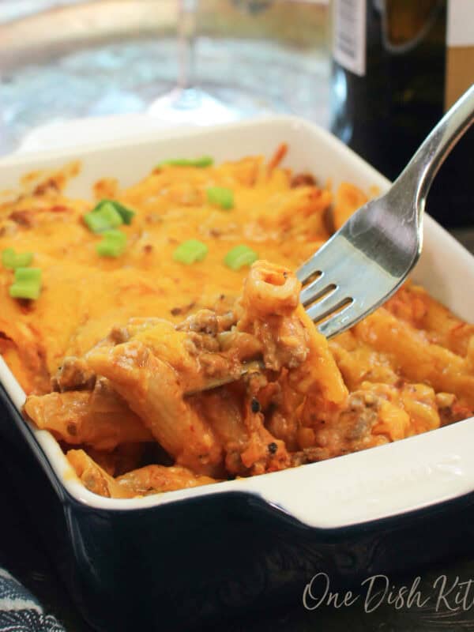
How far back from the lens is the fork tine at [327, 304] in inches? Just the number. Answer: 15.4
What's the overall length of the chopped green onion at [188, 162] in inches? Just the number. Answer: 0.8
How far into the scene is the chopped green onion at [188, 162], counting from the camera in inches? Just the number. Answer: 19.2
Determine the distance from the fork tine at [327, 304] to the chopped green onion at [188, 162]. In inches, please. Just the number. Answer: 4.6
